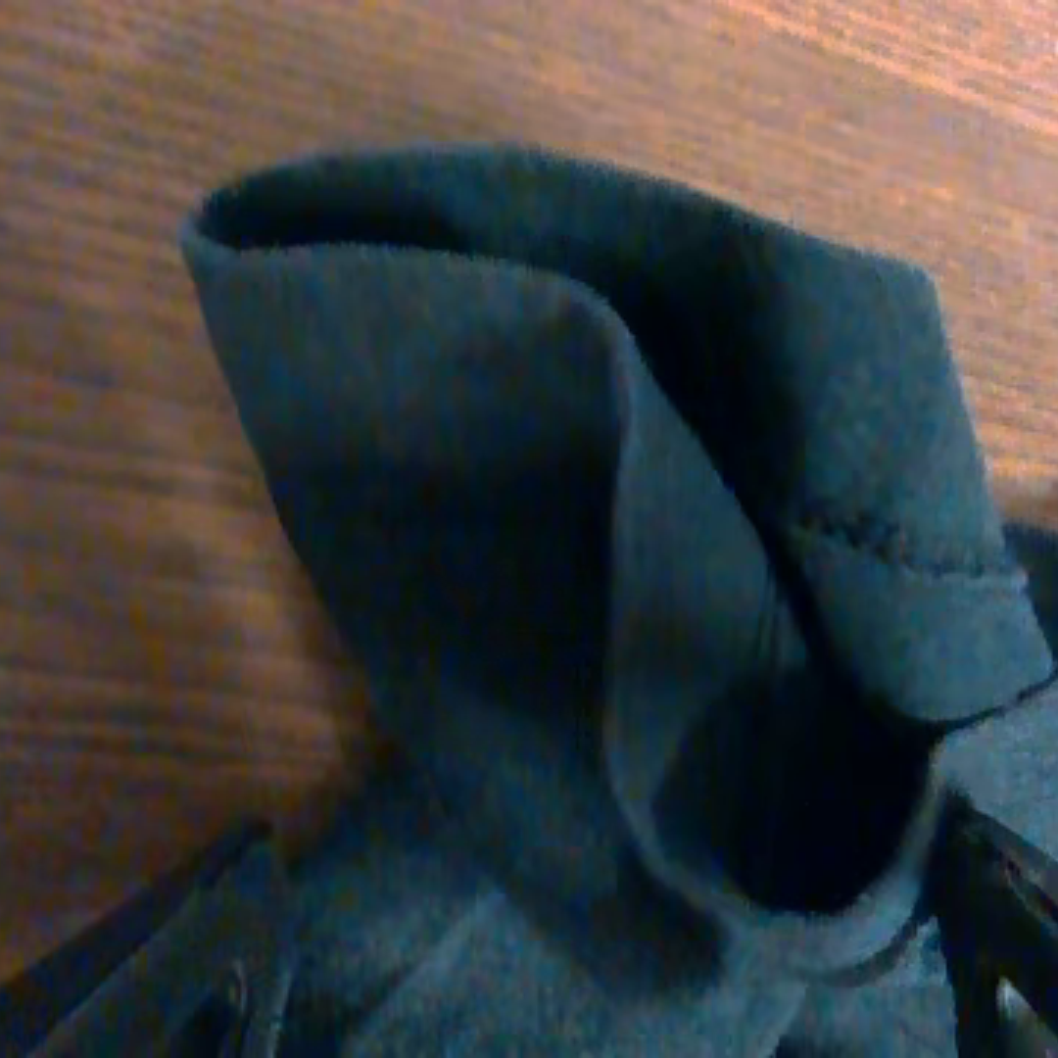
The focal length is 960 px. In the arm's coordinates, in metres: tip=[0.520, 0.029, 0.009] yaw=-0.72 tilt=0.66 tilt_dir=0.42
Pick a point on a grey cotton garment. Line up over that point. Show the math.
Grey cotton garment: at (718, 636)
Where the gripper would land: (583, 849)
Error right in the picture ≈ 0.014 m
Error up in the picture ≈ 0.023 m
Picture right, in the arm's axes = (cos(yaw), sin(yaw)) = (cos(-0.72), sin(-0.72)) = (0.752, -0.659)
Picture up, in the arm's axes = (-sin(yaw), cos(yaw)) = (0.659, 0.752)
Move = error right × picture right + error up × picture up = 0.014 × (0.752, -0.659) + 0.023 × (0.659, 0.752) = (0.026, 0.008) m
Target = tip + move = (0.520, 0.029) + (0.026, 0.008) = (0.546, 0.037) m
Distance to move = √(0.026² + 0.008²) = 0.027 m
Lined up already (within 0.02 m)? 0.027 ≥ 0.02, so no
